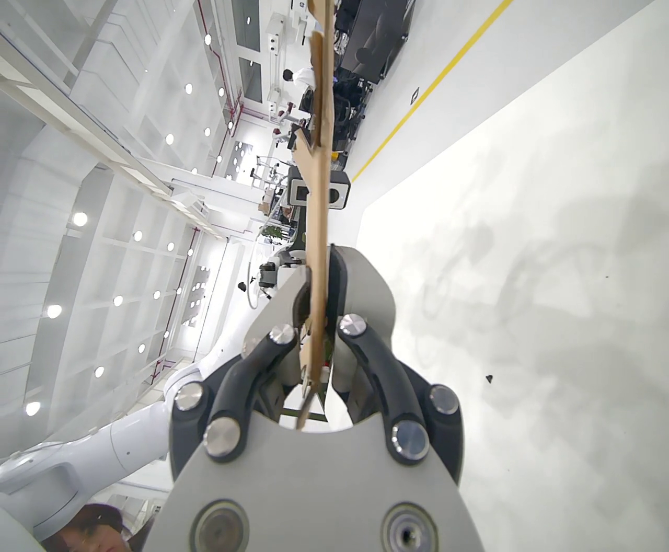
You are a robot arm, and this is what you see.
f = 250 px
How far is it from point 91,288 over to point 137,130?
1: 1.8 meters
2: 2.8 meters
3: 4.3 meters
2
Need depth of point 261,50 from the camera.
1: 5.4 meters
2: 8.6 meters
1
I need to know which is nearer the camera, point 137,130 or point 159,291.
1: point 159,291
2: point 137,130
2
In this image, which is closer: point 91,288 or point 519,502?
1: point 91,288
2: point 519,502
2
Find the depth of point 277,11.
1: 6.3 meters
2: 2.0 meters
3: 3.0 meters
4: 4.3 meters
4
